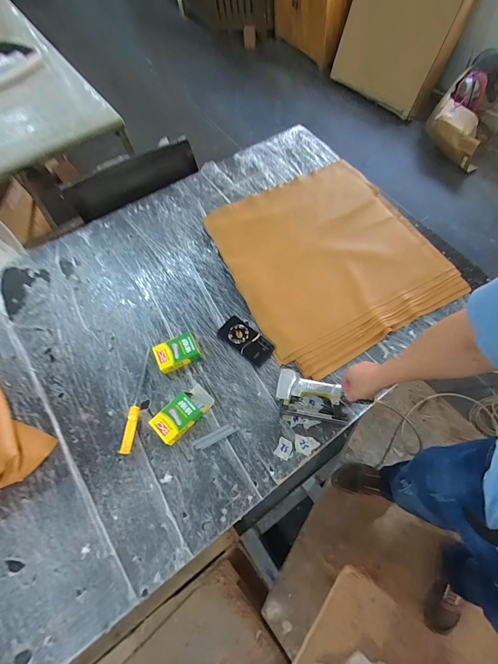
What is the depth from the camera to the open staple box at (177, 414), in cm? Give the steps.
Edge pixels: (157, 436), (205, 390)
Physical size across the line of sight ≈ 17.0 cm
Size in pixels = √((205 - 157)² + (436 - 390)²) = 66 px
Focal length ≈ 320 px
Depth = focal length × physical size / size in pixels = 320 × 17.0 / 66 = 82.4 cm
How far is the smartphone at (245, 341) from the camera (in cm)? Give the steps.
Edge pixels: (224, 323), (268, 359)
Physical size across the line of sight ≈ 16.5 cm
Size in pixels = √((268 - 224)² + (359 - 323)²) = 57 px
Depth = focal length × physical size / size in pixels = 320 × 16.5 / 57 = 92.6 cm
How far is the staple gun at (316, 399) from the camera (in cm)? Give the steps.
Edge pixels: (276, 391), (349, 405)
Physical size across the line of sight ≈ 19.6 cm
Size in pixels = √((349 - 276)² + (405 - 391)²) = 74 px
Depth = focal length × physical size / size in pixels = 320 × 19.6 / 74 = 84.8 cm
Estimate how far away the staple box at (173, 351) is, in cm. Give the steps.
Edge pixels: (156, 362), (198, 344)
Physical size across the line of sight ≈ 12.7 cm
Size in pixels = √((198 - 156)² + (362 - 344)²) = 46 px
Depth = focal length × physical size / size in pixels = 320 × 12.7 / 46 = 88.3 cm
